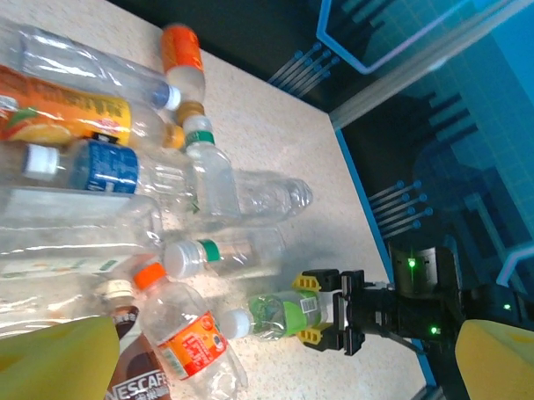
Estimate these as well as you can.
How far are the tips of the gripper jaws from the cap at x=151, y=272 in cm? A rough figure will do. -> 28
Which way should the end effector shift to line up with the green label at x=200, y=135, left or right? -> left
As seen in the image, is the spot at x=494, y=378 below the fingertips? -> yes
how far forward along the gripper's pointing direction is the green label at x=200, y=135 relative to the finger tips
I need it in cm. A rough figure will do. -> 38
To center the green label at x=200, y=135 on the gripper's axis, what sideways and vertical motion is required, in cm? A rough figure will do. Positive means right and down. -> [-12, 5]
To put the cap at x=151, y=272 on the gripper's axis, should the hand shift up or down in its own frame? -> down
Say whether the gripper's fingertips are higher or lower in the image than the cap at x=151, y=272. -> lower
